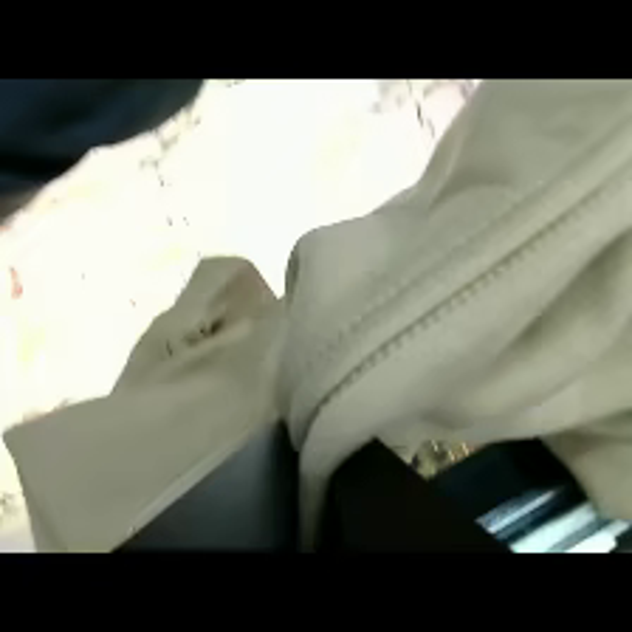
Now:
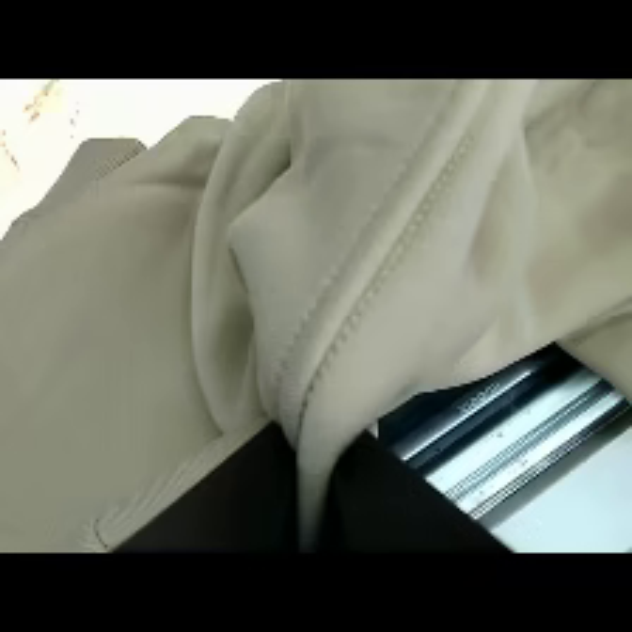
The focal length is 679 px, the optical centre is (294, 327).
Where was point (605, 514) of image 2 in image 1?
out of view
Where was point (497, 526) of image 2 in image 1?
out of view
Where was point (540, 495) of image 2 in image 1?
out of view
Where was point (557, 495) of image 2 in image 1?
out of view
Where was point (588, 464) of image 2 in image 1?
out of view
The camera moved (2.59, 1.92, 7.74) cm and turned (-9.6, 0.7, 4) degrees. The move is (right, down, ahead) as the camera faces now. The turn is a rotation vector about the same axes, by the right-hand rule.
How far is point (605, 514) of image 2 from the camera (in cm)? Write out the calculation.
Match in image 1: out of view, so can't triangulate
Depth by eye ≈ 38.0 cm
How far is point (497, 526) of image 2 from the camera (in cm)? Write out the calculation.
Match in image 1: out of view, so can't triangulate
Depth by eye ≈ 37.1 cm
